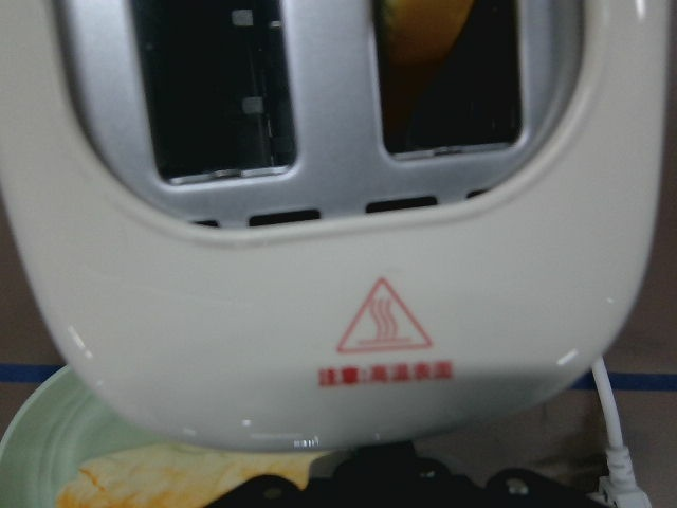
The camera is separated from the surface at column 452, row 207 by 0.09 meters.
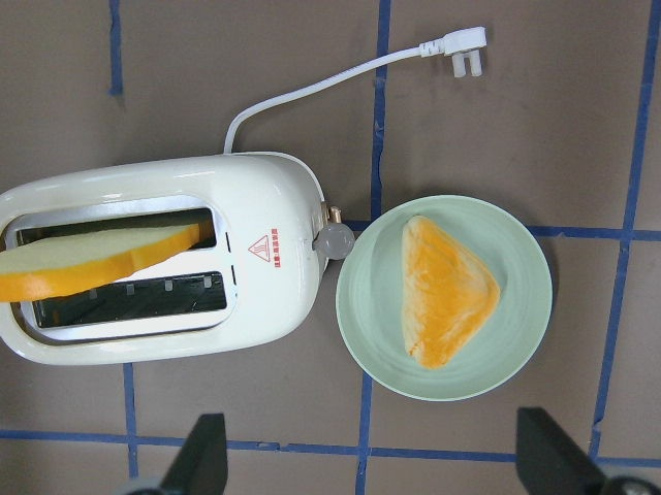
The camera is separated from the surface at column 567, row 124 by 0.43 meters.
